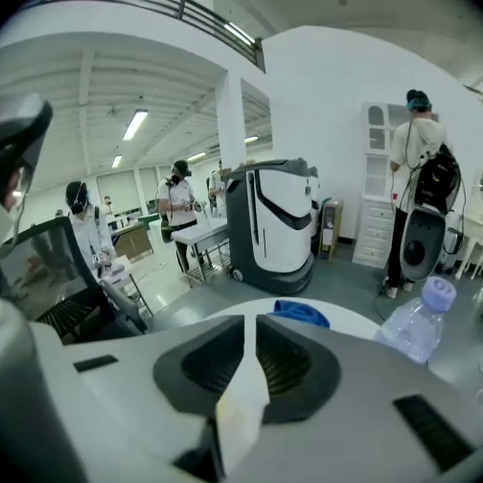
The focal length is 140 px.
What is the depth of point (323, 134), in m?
1.533
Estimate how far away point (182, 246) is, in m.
1.698
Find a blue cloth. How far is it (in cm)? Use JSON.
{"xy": [296, 310], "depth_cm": 25.9}
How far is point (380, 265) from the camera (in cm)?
127.7
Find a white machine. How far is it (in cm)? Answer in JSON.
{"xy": [266, 195], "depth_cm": 94.7}
